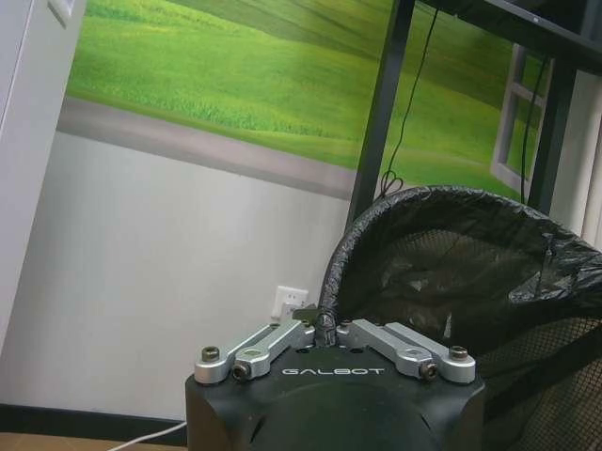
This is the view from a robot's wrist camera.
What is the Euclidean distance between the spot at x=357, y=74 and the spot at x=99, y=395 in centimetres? 104.3 cm.
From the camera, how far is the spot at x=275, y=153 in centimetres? 95.5 cm.
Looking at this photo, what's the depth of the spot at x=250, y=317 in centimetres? 95.0 cm.
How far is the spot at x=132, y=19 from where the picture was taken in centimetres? 87.1 cm.
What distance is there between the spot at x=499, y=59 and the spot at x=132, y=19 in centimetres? 102.2 cm.
